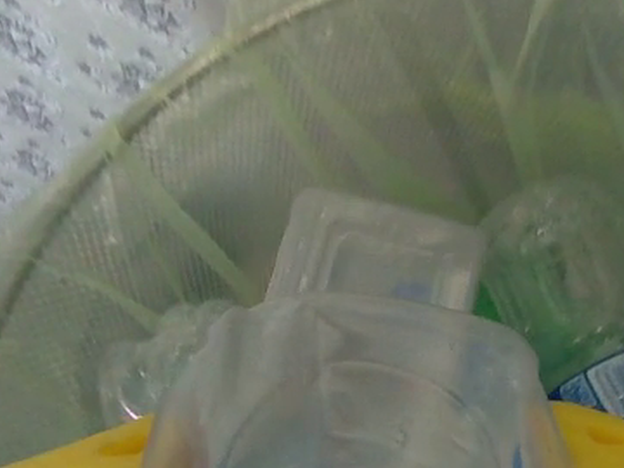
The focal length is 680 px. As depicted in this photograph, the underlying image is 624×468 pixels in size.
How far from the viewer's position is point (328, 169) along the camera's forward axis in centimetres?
29.0

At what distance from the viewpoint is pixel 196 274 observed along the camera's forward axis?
27.7 cm

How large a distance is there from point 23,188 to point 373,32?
20.00 inches

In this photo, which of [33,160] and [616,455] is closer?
[616,455]

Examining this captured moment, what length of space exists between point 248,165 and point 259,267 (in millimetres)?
48

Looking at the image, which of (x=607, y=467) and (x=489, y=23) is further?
(x=489, y=23)

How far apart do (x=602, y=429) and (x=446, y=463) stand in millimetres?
20

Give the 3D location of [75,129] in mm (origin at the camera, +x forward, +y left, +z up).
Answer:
(551, 189, 85)

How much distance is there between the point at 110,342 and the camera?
252 mm

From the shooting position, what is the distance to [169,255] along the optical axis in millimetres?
265

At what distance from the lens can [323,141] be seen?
0.281 m

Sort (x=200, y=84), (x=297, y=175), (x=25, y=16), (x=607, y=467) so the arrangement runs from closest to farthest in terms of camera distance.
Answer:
(x=607, y=467), (x=200, y=84), (x=297, y=175), (x=25, y=16)

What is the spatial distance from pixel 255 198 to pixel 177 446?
20.6cm

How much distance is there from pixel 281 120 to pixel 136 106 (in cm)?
5.6

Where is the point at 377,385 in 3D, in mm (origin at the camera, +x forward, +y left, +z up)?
(84, -8, -19)

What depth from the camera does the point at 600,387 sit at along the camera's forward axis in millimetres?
226

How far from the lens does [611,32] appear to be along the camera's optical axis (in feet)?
0.646

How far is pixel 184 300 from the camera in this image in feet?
0.900

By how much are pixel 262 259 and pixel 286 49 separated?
9.3cm

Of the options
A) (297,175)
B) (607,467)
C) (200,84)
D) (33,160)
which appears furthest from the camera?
(33,160)

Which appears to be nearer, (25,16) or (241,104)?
(241,104)

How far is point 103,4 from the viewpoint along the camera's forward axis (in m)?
0.417

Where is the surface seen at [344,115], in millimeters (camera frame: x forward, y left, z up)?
(275, -13, 49)
